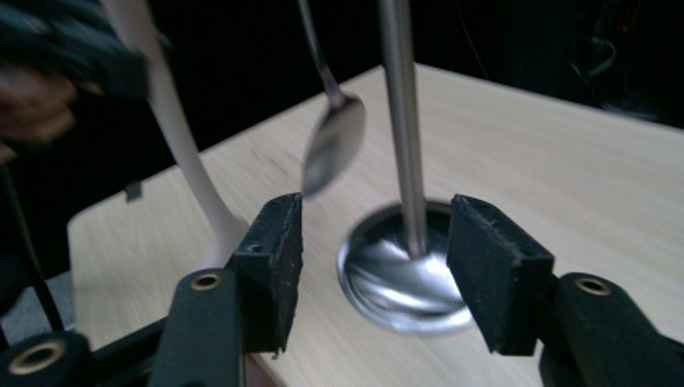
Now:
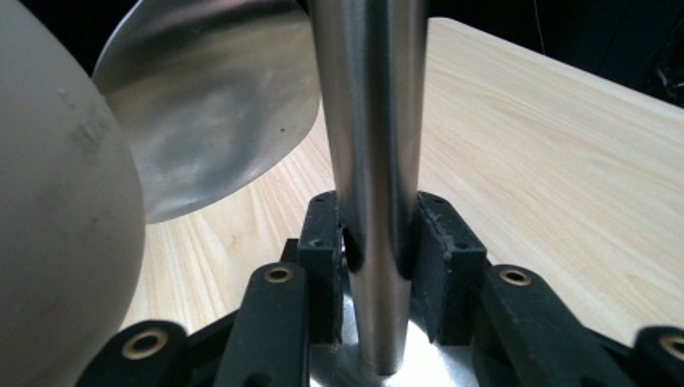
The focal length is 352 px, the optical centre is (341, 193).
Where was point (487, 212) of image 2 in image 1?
[454, 176]
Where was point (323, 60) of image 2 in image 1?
[390, 117]
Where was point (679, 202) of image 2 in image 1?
[553, 152]
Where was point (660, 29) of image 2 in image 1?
[562, 36]
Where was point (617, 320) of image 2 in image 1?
[524, 211]
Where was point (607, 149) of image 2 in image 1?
[515, 131]
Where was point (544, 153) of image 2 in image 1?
[480, 140]
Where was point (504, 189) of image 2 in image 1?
[460, 163]
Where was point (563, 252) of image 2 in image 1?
[496, 188]
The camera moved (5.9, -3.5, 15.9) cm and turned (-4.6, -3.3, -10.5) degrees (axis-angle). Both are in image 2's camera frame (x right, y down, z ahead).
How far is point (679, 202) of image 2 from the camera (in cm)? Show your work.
Match in image 1: (553, 152)
Lens distortion: small
With the camera's turn undone = (553, 152) rotated by (4.6, 3.3, 10.5) degrees = (590, 164)
Disparity in x = 590 - 679 = -89 px
Pixels from centre = 590 - 341 = 249 px
Depth = (focal length * move right - pixels from centre * move ahead) / disparity = (352 * 5.9 - 249 * 15.9) / (-89) = (2076.8 - 3959.1) / (-89) = -1882.3 / (-89) = 21.1 cm
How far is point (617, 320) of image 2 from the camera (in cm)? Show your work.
Match in image 1: (524, 211)
Lens distortion: small
With the camera's turn undone = (524, 211) rotated by (4.6, 3.3, 10.5) degrees = (546, 219)
Disparity in y = 219 - 320 = -101 px
Pixels from centre = 219 - 193 = 26 px
Depth = (focal length * move down - pixels from centre * move ahead) / disparity = (352 * (-3.5) - 26 * 15.9) / (-101) = (-1232 - 413.4) / (-101) = -1645.4 / (-101) = 16.3 cm
